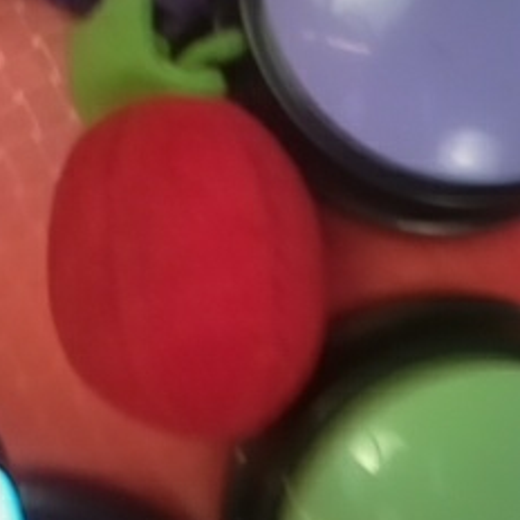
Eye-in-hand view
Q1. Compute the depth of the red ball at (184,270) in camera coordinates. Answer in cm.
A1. 10.3 cm

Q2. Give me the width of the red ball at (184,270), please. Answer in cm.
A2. 4.2 cm

